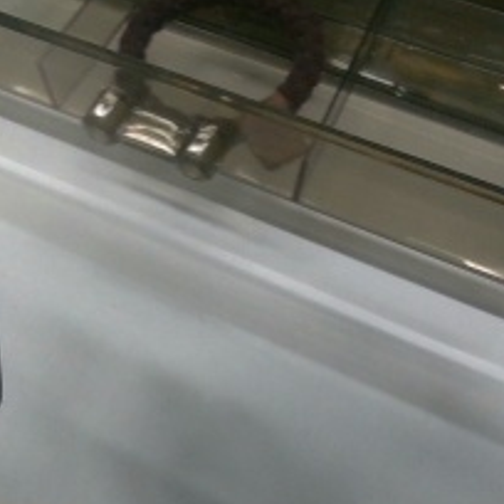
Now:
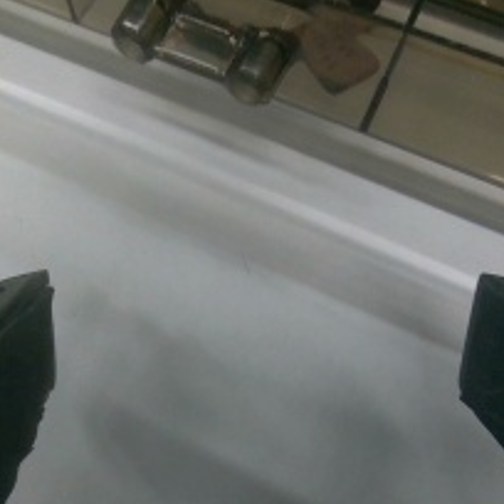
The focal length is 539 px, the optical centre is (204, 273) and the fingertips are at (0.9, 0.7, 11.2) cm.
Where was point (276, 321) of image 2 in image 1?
[227, 365]
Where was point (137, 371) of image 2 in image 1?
[112, 406]
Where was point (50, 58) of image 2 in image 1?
[37, 136]
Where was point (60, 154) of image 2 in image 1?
[39, 217]
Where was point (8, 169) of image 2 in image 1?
out of view
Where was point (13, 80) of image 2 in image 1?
[3, 155]
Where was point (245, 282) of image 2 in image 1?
[200, 330]
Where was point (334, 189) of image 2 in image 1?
[280, 248]
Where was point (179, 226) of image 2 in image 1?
[142, 280]
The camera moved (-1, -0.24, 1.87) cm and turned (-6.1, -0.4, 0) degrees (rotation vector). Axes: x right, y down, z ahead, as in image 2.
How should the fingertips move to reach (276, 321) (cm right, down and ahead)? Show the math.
In image 1: (227, 365)
Lens distortion: small
Corrected for the turn = (227, 365) rotated by (6.1, 0.4, 0) degrees = (230, 307)
Shift in x = 230 - 276 = -46 px
Pixels from centre = 230 - 204 = 26 px
Depth = (focal length · move right - pixels from centre · move ahead) / shift = (539 · (-1) - 26 · 1.87) / (-46) = (-539 - 48.62) / (-46) = -587.62 / (-46) = 12.8 cm
Right of the camera = (x - centre x) · depth / focal length = (276 - 204) · 12.8 / 539 = 1.7 cm
Down from the camera = (y - centre y) · depth / focal length = (321 - 273) · 12.8 / 539 = 1.1 cm
Offset = (right, down, depth) - fingertips = (1.7, 1.1, 12.8) - (0.9, 0.7, 11.2) = (0.8, 0.4, 1.6) cm
Would closing now pinch that exact spot? maybe
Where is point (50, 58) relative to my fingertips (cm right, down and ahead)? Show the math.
In image 1: (37, 136)
Lens distortion: small
Corrected for the turn = (37, 136) rotated by (6.1, 0.4, 0) degrees = (36, 73)
Shift in y = 73 - 58 = 15 px
Pixels from centre = 73 - 273 = -200 px
Depth = (focal length · move down - pixels from centre · move ahead) / shift = (539 · (-0.24) - (-200) · 1.87) / 15 = (-129.36 - (-374)) / 15 = 244.64 / 15 = 16.3 cm
Right of the camera = (x - centre x) · depth / focal length = (50 - 204) · 16.3 / 539 = -4.7 cm
Down from the camera = (y - centre y) · depth / focal length = (58 - 273) · 16.3 / 539 = -6.5 cm
Offset = (right, down, depth) - fingertips = (-4.7, -6.5, 16.3) - (0.9, 0.7, 11.2) = (-5.6, -7.2, 5.1) cm
Would closing now pinch that exact spot? no
